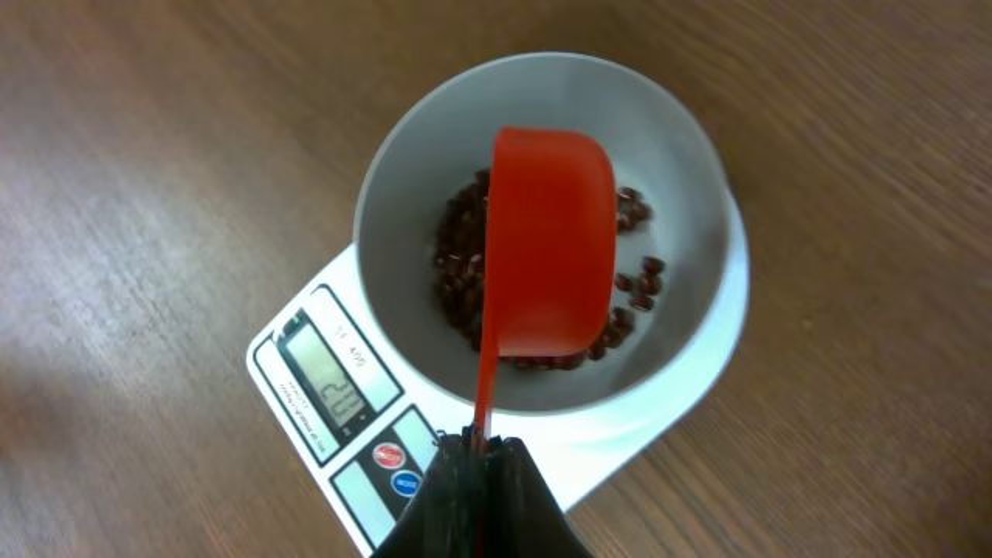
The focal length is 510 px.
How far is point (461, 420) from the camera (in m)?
0.214
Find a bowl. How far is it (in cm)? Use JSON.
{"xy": [543, 90], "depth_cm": 18.1}
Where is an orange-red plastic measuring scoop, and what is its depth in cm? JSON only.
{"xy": [552, 188], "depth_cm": 10.5}
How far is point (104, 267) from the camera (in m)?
0.301
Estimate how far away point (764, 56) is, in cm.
24.4
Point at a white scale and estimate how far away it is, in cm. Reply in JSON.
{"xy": [360, 411], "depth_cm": 22.9}
